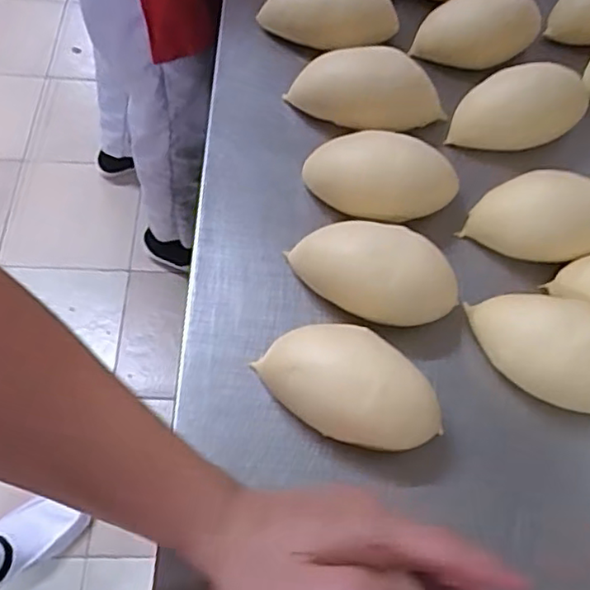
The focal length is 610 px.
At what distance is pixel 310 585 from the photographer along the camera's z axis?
0.994 feet

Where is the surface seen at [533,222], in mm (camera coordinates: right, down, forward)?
(194, -59, 497)

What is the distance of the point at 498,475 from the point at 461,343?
0.328 feet

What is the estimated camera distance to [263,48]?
0.61 metres

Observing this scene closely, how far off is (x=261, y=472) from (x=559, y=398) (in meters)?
0.22

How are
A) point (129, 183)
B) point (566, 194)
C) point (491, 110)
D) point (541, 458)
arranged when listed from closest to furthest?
point (541, 458)
point (566, 194)
point (491, 110)
point (129, 183)

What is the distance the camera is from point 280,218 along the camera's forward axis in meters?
0.51

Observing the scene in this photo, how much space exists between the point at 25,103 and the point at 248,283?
1489mm

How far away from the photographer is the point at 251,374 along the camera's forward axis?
17.77 inches

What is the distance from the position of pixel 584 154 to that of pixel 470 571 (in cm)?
40.6

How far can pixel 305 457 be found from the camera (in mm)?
428

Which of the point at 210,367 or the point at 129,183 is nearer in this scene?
the point at 210,367

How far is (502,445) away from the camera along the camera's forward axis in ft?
1.45

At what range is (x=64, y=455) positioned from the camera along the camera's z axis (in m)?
0.29

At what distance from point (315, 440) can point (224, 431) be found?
2.54 inches

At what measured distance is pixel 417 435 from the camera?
40.2cm

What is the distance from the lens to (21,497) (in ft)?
3.70

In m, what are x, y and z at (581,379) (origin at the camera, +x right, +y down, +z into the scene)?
(0.194, 0.057, 0.416)

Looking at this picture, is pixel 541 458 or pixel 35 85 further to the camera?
pixel 35 85

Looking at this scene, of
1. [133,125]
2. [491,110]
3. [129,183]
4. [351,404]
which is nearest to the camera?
[351,404]

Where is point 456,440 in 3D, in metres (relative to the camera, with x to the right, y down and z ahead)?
(0.116, 0.104, 0.441)

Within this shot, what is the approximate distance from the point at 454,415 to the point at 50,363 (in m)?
0.28

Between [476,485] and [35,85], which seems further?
[35,85]
